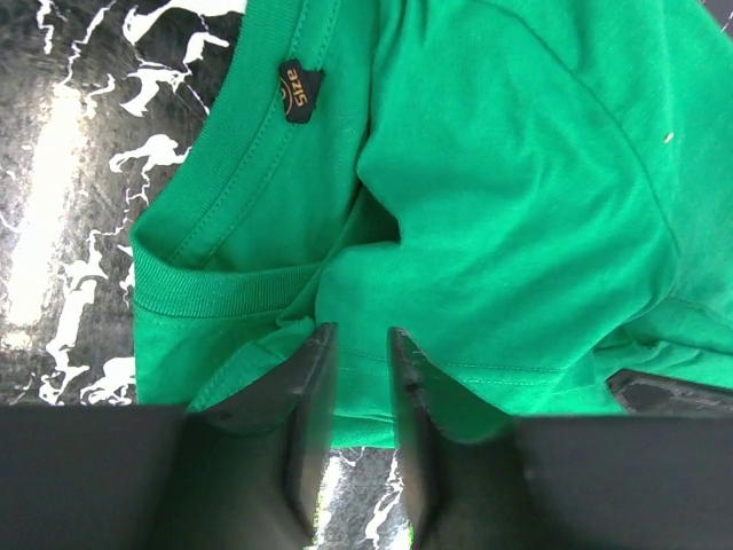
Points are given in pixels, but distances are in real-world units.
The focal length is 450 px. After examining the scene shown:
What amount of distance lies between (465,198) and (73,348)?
0.478 feet

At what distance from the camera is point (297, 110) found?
14.0cm

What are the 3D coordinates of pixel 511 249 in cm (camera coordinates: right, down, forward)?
(5.9, -1.2, 18.5)

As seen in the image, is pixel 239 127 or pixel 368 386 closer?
pixel 239 127

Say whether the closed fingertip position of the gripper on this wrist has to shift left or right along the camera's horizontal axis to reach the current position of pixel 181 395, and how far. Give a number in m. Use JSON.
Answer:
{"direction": "left", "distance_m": 0.065}

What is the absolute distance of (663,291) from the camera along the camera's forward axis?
0.209 m

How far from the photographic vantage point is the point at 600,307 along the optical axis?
0.653ft

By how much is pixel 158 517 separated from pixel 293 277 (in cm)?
13.2

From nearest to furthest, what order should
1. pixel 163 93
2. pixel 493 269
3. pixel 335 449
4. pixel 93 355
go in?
pixel 335 449 → pixel 163 93 → pixel 93 355 → pixel 493 269

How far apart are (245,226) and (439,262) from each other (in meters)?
0.072

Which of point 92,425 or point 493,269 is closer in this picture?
point 92,425

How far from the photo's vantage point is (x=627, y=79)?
17.1 cm

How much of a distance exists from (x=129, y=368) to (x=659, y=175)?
228 mm

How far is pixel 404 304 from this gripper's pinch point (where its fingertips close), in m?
0.032

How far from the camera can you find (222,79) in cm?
13.8

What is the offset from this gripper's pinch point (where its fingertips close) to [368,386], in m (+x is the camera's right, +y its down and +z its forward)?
(0.002, 0.020, 0.015)

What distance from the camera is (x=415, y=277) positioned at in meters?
0.171

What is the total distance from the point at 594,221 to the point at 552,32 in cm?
8.0

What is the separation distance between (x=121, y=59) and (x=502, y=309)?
161 millimetres

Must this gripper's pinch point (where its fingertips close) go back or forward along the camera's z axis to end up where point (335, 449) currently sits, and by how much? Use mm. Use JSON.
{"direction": "back", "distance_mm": 78}

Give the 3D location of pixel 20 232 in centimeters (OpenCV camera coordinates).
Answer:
(-10.4, -1.4, 13.2)

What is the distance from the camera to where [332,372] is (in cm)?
9.9

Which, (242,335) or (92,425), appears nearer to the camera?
(92,425)

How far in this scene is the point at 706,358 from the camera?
0.947 feet

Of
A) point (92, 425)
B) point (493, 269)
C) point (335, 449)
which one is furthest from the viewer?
point (493, 269)

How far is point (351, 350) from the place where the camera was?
0.166 metres

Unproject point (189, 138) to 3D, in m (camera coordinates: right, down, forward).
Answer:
(-0.056, -0.045, 0.140)
